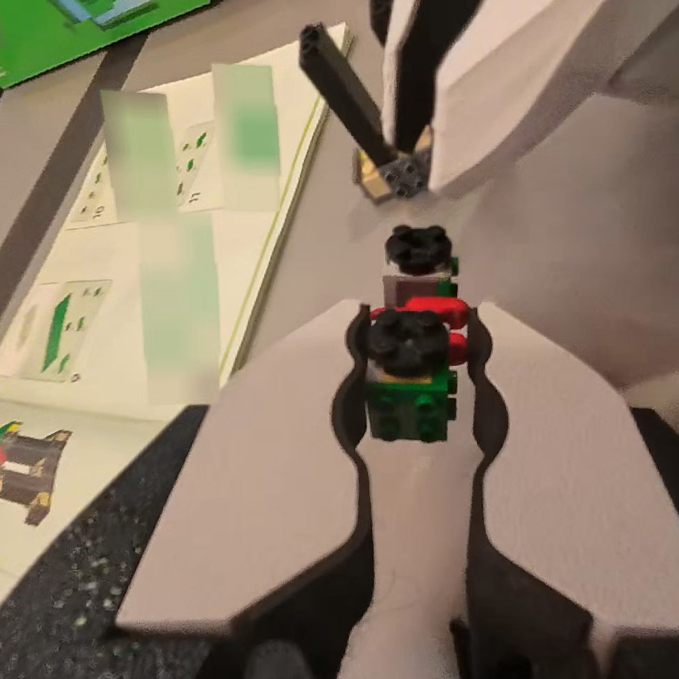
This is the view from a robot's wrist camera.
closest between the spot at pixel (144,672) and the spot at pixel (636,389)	The spot at pixel (144,672)
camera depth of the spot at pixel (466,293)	17.8 cm
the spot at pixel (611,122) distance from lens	17.3 cm
